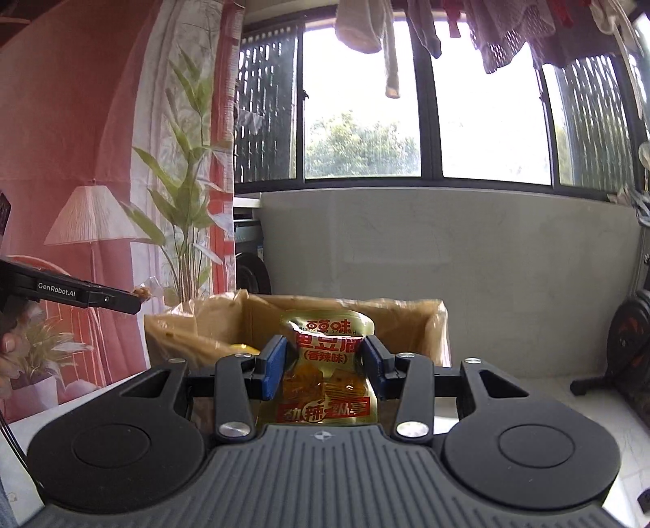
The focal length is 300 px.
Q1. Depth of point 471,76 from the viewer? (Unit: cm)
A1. 131 cm

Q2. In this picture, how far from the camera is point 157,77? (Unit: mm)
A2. 586 mm

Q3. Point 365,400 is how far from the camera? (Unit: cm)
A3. 12 cm

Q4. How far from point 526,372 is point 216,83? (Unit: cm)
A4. 193 cm

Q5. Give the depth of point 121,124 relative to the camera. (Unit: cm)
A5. 52 cm

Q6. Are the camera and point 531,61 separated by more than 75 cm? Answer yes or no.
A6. yes

